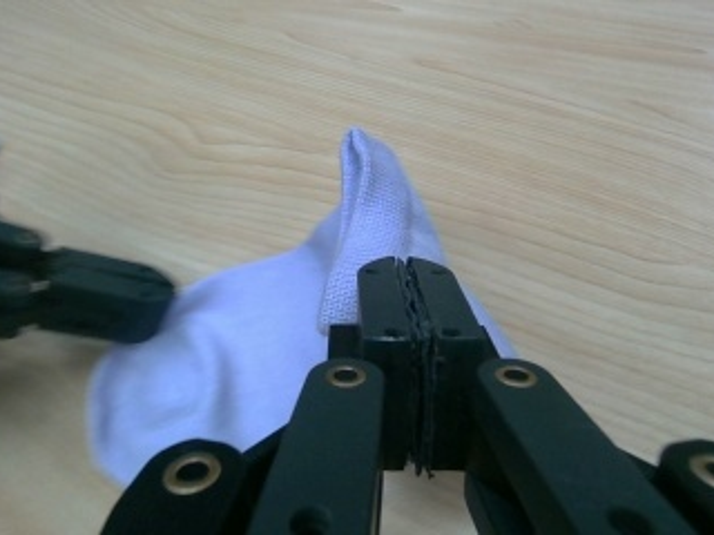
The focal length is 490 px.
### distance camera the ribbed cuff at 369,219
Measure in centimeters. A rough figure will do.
16 centimeters.

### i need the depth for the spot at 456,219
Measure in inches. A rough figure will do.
8 inches.

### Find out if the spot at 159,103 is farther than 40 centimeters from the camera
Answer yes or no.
No.

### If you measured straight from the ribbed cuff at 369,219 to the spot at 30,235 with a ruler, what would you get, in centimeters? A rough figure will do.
11 centimeters.

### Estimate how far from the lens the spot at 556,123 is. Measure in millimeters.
229 millimeters.

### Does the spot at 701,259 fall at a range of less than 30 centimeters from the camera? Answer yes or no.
Yes.

